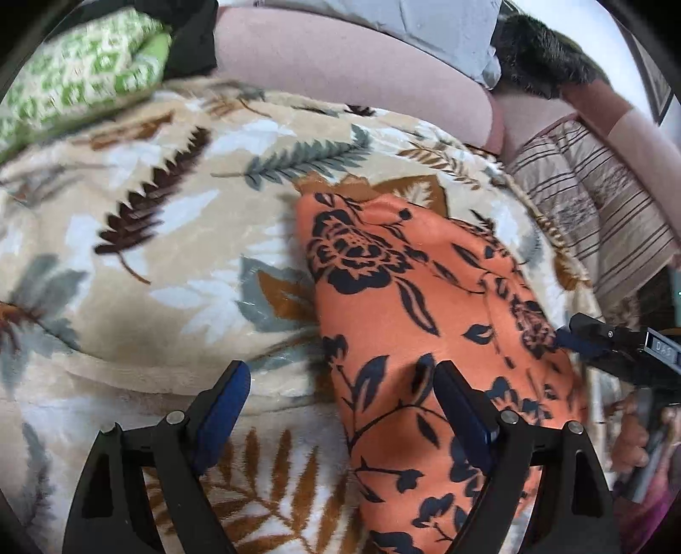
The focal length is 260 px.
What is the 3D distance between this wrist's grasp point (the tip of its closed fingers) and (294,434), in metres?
0.054

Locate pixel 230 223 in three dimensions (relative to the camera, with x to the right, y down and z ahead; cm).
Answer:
(-9.1, -5.7, 19.9)

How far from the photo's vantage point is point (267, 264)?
7.57 inches

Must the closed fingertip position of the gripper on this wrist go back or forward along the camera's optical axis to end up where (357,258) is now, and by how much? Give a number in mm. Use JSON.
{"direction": "forward", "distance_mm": 23}

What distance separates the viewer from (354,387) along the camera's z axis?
124mm

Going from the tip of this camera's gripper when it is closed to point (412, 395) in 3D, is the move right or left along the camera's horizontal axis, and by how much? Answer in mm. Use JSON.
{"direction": "right", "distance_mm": 36}

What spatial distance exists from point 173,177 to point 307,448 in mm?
262

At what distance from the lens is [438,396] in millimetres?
102

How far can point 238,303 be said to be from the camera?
0.168 meters

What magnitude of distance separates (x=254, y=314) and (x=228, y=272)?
0.128ft

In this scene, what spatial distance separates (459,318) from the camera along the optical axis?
14.3 centimetres

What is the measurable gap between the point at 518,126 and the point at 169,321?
34.36 inches

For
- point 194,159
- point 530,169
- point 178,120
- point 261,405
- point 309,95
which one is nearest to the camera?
point 261,405

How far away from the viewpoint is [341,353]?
133 mm

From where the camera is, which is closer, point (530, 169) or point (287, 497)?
point (287, 497)

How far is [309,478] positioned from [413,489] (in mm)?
60

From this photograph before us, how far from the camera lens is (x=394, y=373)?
121mm

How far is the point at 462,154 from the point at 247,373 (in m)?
0.582

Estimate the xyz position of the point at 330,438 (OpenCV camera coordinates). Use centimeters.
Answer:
(-0.6, 8.7, 14.0)

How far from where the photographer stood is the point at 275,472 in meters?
0.119

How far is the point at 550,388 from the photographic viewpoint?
146 mm

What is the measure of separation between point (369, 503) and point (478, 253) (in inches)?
8.39

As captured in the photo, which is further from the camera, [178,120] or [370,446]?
[178,120]

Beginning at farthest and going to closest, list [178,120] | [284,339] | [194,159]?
[178,120], [194,159], [284,339]

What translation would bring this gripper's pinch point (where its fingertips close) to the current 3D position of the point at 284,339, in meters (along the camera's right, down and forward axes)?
(-0.036, -0.005, 0.036)

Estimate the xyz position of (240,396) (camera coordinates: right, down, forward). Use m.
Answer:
(-0.043, 0.044, 0.100)

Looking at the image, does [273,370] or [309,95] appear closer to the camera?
[273,370]
